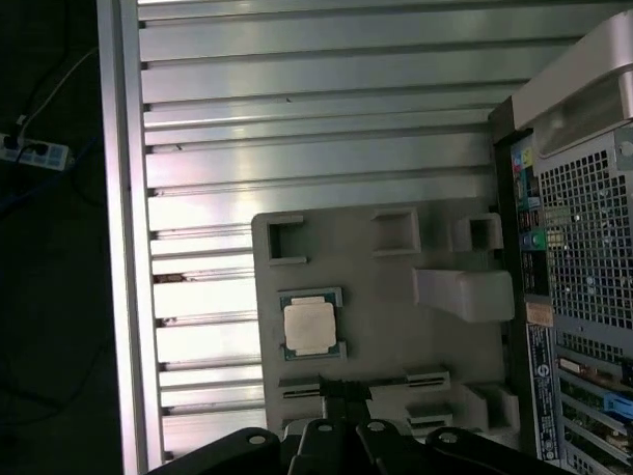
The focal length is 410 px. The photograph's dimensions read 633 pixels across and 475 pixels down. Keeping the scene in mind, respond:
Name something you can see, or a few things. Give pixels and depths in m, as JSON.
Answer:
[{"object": "plate", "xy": [381, 288], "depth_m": 0.367}, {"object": "cpu", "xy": [309, 326], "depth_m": 0.350}]

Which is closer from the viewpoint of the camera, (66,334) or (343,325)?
(343,325)

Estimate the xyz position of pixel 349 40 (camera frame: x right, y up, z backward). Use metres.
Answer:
(0.031, 0.185, -0.385)

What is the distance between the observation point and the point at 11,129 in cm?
118.1

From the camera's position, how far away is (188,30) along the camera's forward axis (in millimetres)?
383

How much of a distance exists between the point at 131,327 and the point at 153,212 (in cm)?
10.6

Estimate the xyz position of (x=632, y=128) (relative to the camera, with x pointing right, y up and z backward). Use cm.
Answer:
(17.8, 6.2, -22.8)

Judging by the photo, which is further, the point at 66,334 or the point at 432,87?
the point at 66,334

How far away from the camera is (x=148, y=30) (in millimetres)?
382

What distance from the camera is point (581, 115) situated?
27.4 cm

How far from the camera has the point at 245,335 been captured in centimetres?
36.9

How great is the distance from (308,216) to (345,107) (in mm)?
108

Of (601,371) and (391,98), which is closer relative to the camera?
(601,371)

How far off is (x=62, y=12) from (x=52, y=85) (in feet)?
0.726

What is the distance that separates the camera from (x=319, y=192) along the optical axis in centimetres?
37.6

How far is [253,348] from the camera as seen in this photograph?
36.9 cm

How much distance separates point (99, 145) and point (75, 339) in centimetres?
56.0

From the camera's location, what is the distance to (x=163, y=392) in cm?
36.7
